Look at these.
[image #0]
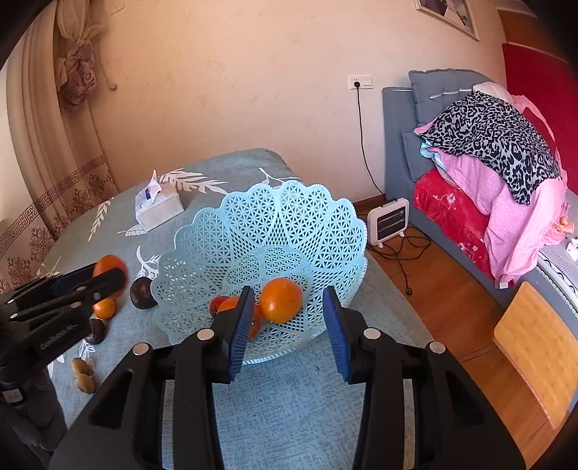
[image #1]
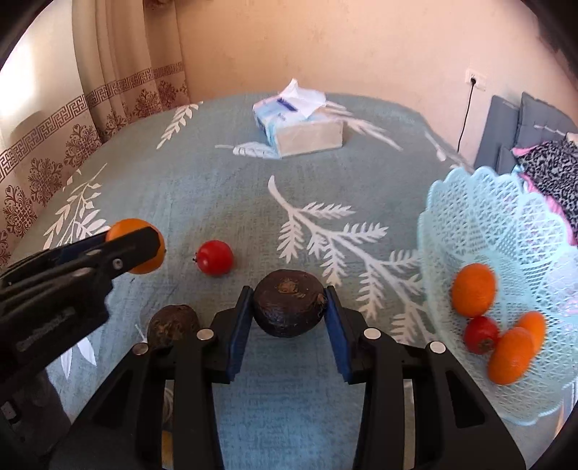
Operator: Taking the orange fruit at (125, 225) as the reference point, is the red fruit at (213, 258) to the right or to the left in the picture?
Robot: right
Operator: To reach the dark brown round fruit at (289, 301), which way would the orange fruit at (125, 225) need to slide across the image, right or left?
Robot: right
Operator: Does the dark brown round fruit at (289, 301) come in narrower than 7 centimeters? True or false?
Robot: true
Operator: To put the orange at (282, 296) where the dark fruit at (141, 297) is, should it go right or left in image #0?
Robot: left
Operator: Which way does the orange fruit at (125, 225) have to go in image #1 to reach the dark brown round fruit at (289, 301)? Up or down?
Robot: down
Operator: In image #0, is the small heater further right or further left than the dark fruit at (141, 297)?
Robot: right
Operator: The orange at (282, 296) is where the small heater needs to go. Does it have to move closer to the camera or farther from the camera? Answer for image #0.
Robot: closer
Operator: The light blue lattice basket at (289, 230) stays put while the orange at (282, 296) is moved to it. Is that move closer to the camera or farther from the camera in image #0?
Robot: farther
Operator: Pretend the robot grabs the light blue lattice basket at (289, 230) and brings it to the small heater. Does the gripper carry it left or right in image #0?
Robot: right
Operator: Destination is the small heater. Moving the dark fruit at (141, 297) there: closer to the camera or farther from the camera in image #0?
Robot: farther
